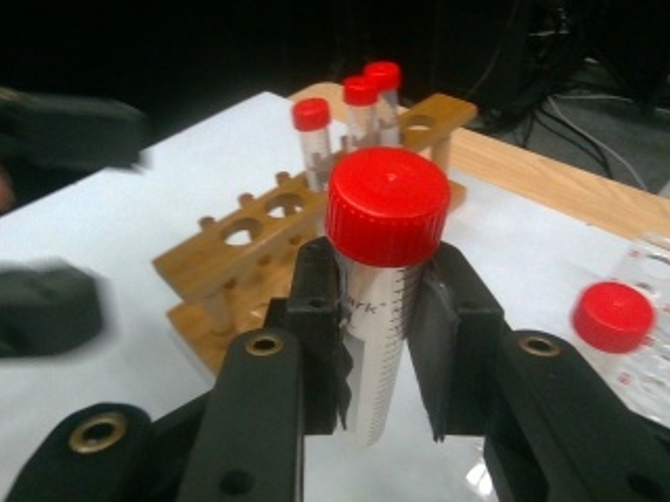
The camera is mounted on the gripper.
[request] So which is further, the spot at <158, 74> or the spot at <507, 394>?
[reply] the spot at <158, 74>
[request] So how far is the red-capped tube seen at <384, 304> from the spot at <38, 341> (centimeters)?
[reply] about 7.9 cm
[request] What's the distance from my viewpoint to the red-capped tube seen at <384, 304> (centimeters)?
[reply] about 7.9 cm
